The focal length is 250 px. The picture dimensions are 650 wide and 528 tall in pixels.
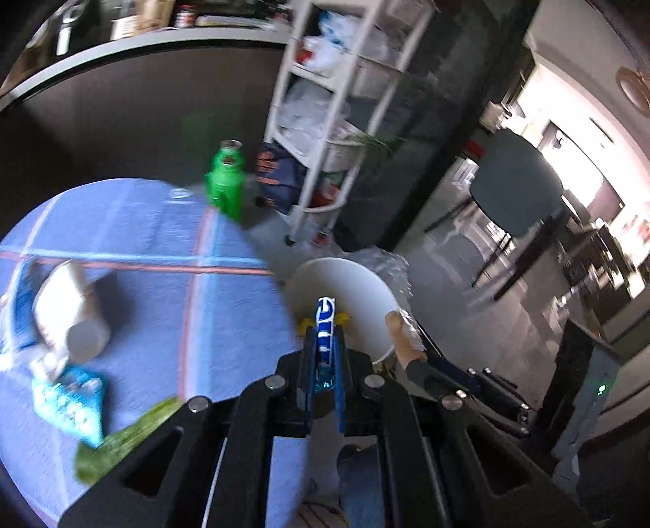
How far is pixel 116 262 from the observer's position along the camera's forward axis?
0.684 ft

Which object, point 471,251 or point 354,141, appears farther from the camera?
point 471,251

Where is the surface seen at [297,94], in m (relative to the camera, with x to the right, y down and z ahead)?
(-0.105, -0.655, 0.761)

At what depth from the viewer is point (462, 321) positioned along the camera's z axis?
1186 millimetres

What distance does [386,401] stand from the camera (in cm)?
7.0

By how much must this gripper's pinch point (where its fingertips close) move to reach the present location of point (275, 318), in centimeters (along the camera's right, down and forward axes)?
(-4.8, 1.1, 10.4)

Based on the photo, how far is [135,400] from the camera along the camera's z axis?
5.69 inches

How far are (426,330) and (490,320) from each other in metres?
0.57

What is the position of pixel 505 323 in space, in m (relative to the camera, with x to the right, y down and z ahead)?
(1.182, 0.346, 1.301)

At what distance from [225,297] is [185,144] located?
0.96m

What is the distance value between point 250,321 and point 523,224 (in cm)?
135.3

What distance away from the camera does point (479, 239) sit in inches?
72.90

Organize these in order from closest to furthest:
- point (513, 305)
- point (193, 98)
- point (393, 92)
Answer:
point (393, 92) → point (193, 98) → point (513, 305)

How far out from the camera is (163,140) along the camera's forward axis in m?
0.76

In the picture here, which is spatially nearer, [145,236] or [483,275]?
[145,236]

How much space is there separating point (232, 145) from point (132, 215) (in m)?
0.69

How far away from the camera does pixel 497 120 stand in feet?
4.09

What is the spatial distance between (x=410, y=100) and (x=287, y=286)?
2.205 feet

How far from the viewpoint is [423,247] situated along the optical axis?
4.709 ft

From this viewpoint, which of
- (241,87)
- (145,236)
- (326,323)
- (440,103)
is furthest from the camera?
(241,87)

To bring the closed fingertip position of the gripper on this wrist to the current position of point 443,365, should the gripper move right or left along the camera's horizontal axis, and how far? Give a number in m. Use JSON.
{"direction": "right", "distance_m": 0.096}

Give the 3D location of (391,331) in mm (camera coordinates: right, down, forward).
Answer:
(57, 53, 207)

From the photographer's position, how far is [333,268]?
1.462 feet

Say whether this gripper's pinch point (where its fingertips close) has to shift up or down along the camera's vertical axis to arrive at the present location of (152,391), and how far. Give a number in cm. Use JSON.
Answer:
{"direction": "down", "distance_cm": 6.8}

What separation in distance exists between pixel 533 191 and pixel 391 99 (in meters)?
0.81

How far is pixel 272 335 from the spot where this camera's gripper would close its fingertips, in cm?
10.8
